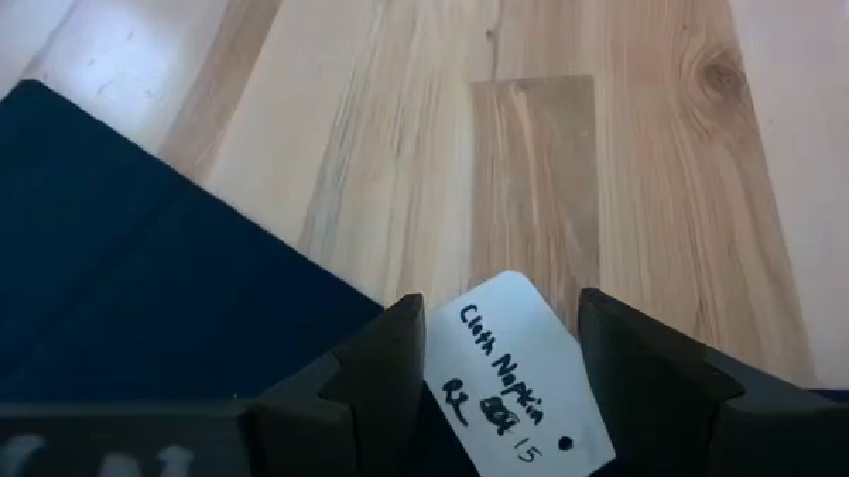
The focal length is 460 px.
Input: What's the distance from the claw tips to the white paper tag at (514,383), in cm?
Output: 1.7 cm.
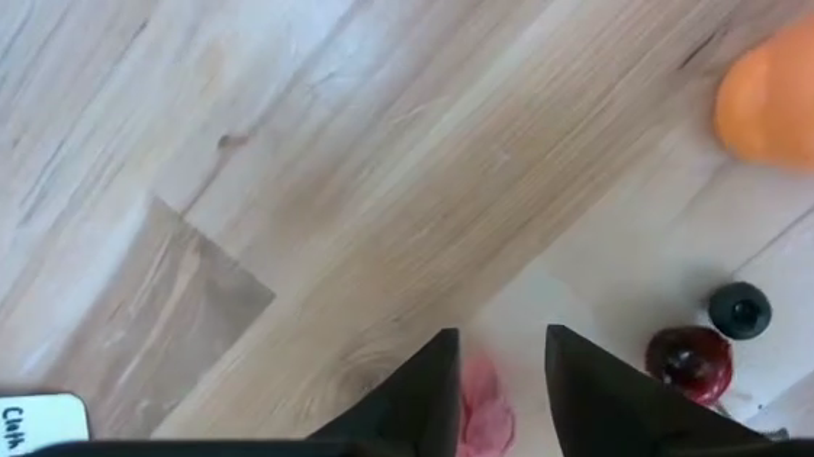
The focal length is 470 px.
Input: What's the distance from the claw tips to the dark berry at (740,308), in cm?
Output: 7.0 cm.
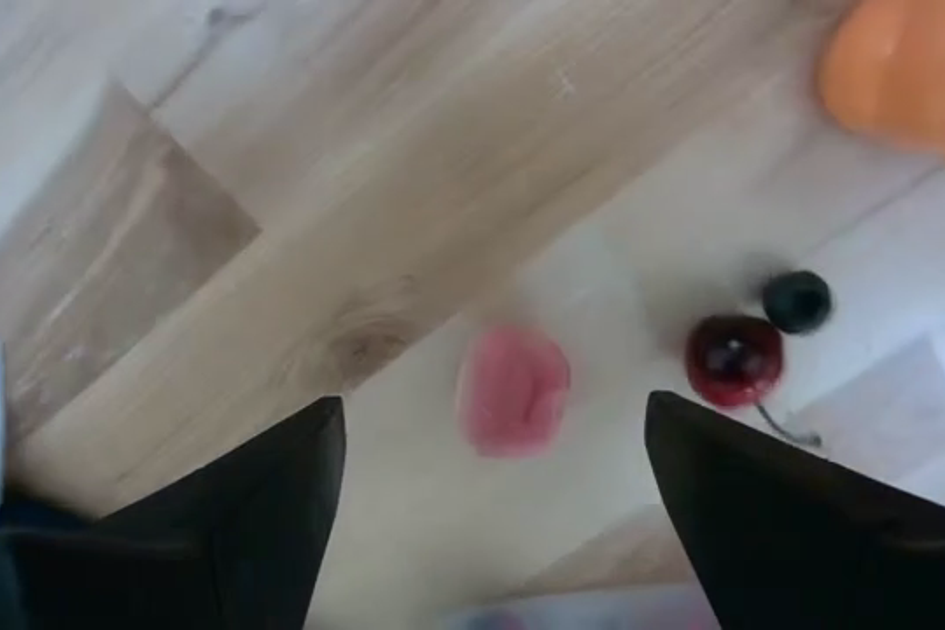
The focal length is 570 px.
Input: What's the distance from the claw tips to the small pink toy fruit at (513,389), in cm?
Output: 2.8 cm.
